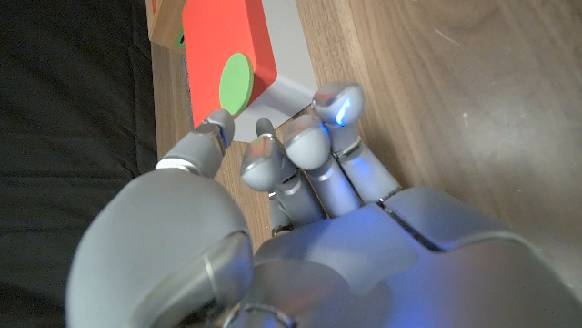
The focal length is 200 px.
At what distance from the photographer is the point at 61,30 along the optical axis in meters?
0.539

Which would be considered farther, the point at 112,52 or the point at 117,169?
the point at 112,52

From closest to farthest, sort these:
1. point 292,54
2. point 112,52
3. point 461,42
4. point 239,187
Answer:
point 461,42 < point 292,54 < point 239,187 < point 112,52

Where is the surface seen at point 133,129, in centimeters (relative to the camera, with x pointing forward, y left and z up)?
(59.3, 44.9, 10.6)

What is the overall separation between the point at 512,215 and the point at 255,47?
19.2cm

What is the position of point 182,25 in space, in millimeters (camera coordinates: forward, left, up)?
(335, 173, 218)

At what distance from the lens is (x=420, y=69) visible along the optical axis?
0.145 m

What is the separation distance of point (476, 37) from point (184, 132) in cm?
48.3

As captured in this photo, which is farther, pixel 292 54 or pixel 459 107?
pixel 292 54

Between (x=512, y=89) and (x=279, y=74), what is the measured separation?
148 millimetres

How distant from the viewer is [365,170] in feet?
0.298

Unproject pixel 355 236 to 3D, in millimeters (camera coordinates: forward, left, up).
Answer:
(69, -23, -21)

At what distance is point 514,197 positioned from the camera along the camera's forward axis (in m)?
0.113

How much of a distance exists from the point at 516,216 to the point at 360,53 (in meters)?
0.147

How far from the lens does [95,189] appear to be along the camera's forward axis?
1.671 ft

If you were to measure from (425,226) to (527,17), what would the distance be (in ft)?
0.447

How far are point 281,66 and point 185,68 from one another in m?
0.382

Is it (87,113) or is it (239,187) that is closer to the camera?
(239,187)

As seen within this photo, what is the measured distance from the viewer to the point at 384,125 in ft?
0.530

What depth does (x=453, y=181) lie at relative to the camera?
132mm

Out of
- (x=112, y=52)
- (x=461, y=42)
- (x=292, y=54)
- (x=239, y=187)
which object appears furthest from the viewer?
(x=112, y=52)

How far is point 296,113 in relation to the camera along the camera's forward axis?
8.78 inches

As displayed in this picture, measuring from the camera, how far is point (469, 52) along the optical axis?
0.127 metres
